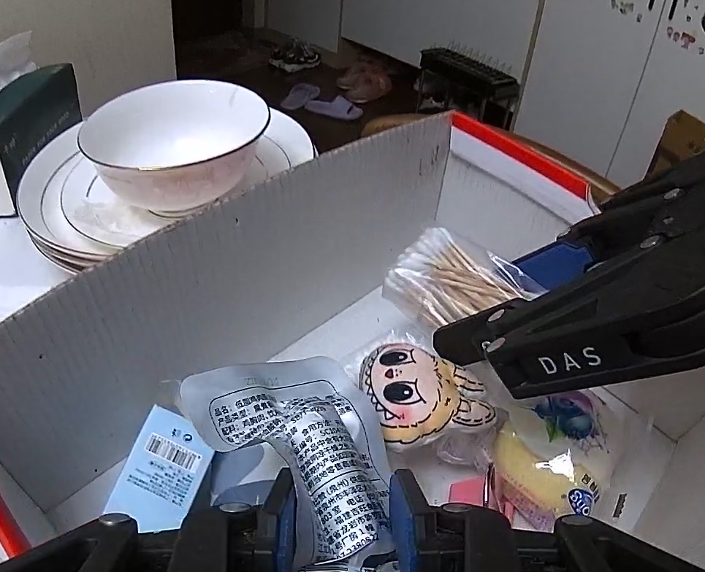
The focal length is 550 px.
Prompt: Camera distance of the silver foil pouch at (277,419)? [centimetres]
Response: The silver foil pouch at (277,419) sits about 15.1 cm away.

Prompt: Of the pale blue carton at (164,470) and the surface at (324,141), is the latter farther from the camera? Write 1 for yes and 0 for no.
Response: 1

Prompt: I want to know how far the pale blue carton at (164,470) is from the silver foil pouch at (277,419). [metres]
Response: ~0.072 m

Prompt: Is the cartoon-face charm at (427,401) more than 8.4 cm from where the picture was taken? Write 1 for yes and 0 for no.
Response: 1

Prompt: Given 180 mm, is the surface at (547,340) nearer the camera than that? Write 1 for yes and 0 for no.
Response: 1

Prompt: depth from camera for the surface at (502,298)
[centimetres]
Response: Its depth is about 22.5 cm.

